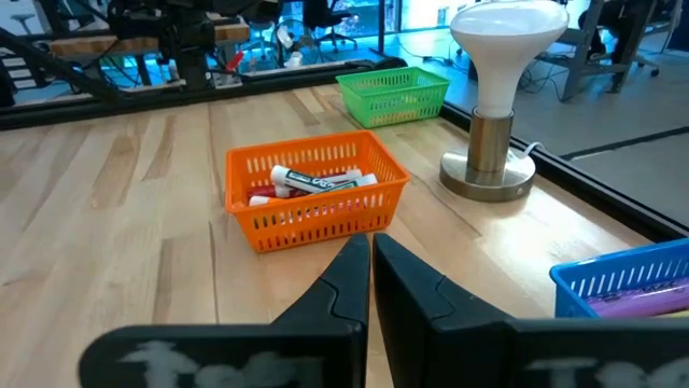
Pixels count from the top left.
depth to the orange bin @ [323, 224] = 30.4 centimeters
distance the spot at pixel [168, 27] to the spot at pixel [332, 17] = 434.8 centimeters
deeper object, the spot at pixel [297, 233] vs the spot at pixel [40, 155] = the spot at pixel [40, 155]
additional distance the spot at pixel [332, 17] beyond the spot at pixel [121, 104] = 384.7 centimeters
depth to the spot at pixel [327, 155] = 37.8 centimeters
the spot at pixel [451, 67]/the spot at pixel [168, 27] closer to camera = the spot at pixel [168, 27]
distance the orange bin @ [323, 224] to the spot at pixel [121, 104] = 53.6 centimeters
est. distance the spot at pixel [297, 233] to the spot at pixel [40, 155] = 44.7 centimeters
